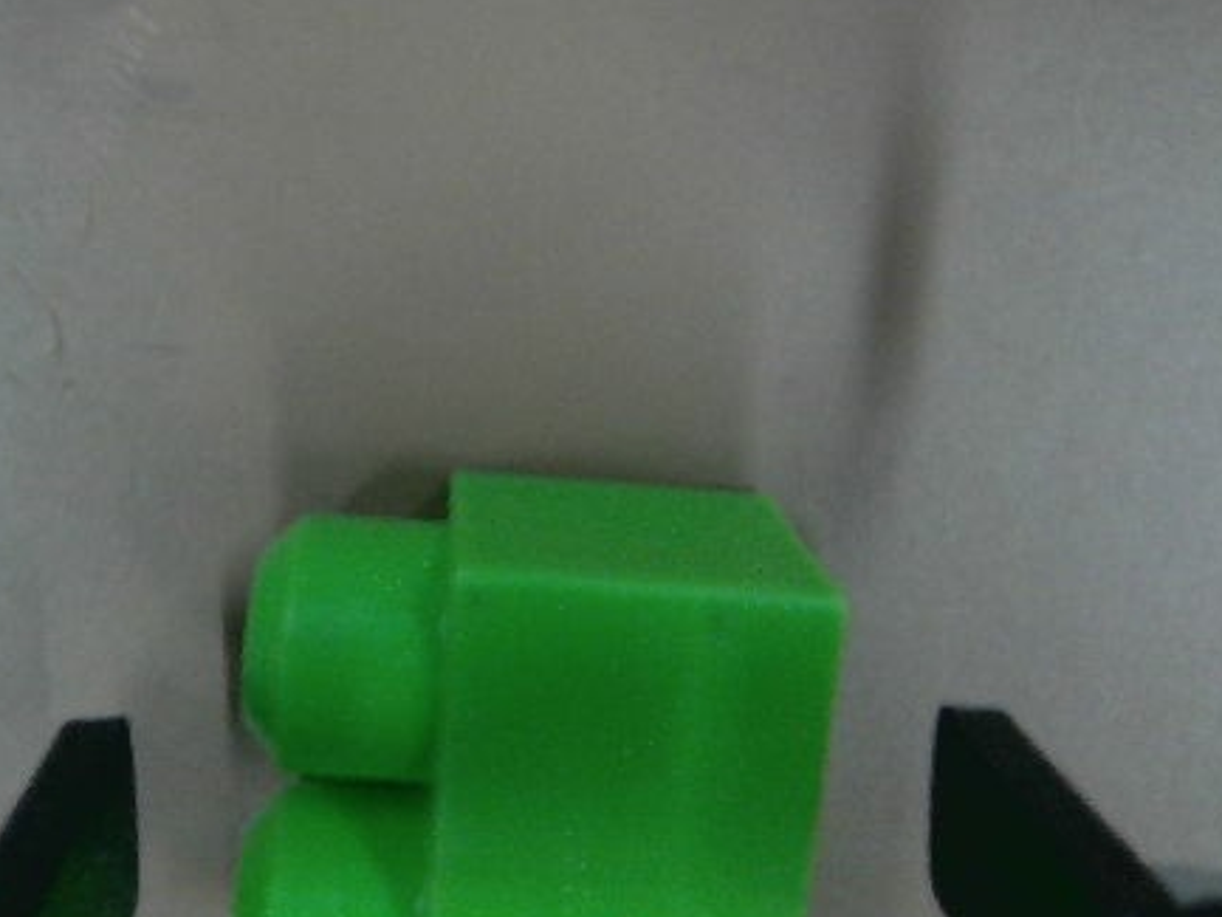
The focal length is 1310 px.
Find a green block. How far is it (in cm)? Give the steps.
Location: (546, 709)
Edge pixels: (249, 711), (831, 711)
Size in the image = 831 − 249 = 582 px
Actual size ≈ 5.8 cm
Distance from the camera = focal length × actual size / size in the image = 1310 × 5.8 / 582 = 13.1 cm
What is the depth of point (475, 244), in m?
0.151
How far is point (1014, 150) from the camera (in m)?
0.149
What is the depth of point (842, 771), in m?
0.162
